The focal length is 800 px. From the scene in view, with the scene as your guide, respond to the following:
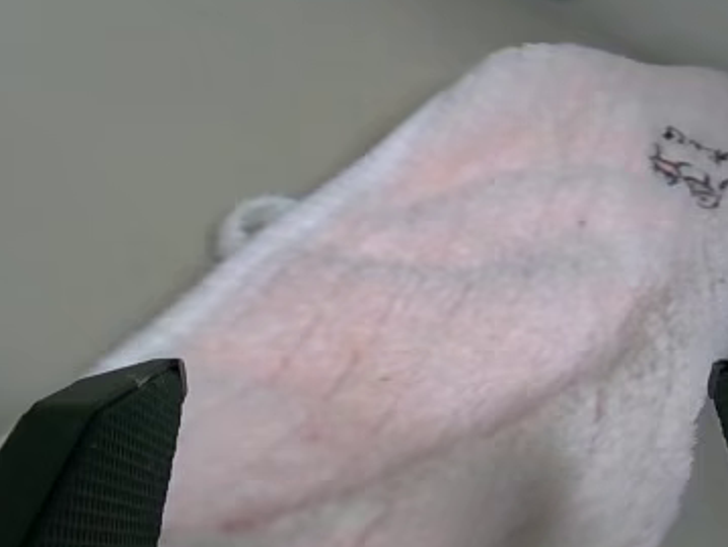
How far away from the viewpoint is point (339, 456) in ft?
0.494

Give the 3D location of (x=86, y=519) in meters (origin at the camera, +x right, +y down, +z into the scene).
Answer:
(-0.025, 0.022, 0.070)

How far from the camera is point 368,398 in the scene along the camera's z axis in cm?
16.1

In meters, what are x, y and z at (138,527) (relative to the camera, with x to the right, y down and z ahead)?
(-0.025, 0.028, 0.086)

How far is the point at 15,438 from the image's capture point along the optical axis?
0.239ft

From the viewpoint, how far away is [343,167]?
0.235 meters

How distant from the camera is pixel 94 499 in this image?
2.85 inches

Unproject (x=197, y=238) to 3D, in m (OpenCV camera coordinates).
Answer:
(-0.041, -0.008, 0.197)

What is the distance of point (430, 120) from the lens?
0.792 ft

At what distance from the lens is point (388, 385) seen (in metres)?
0.164

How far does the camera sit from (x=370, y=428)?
15.6 cm

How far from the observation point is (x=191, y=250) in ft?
0.633
